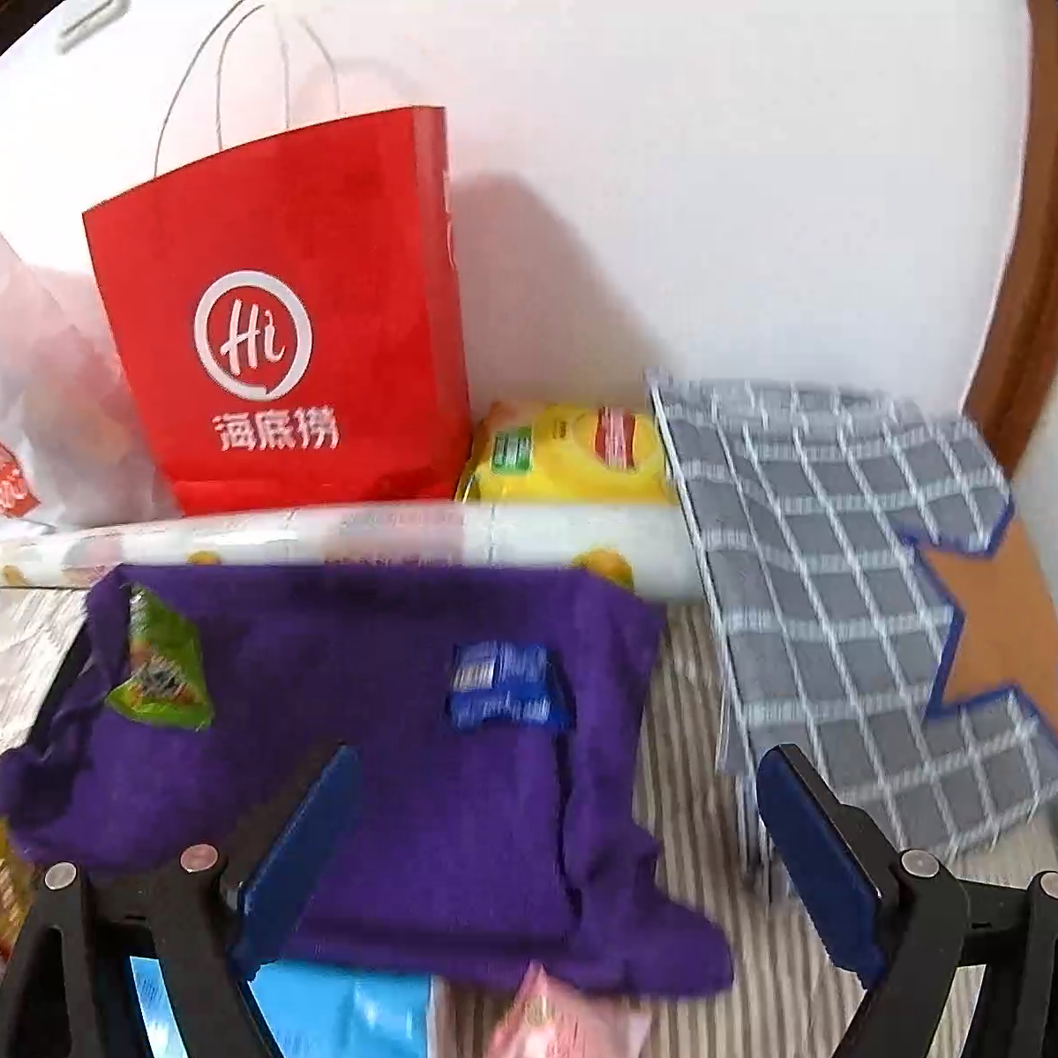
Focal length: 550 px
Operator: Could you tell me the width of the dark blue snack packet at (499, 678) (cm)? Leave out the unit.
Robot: 5.5
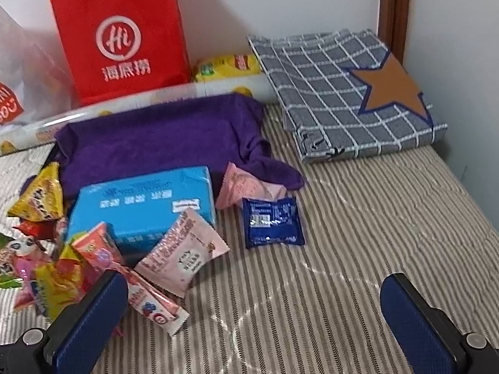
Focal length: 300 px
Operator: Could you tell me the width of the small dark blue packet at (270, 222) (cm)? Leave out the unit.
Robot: 5.8
